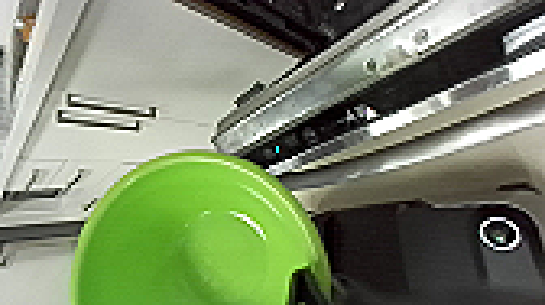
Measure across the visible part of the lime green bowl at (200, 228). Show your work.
Real size: about 13.8 cm
Endpoints: (85, 228), (313, 228)
Size in pixels = 313 - 85 = 228 px
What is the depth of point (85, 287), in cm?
17.4
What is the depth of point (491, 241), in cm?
50.6
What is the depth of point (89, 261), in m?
0.177
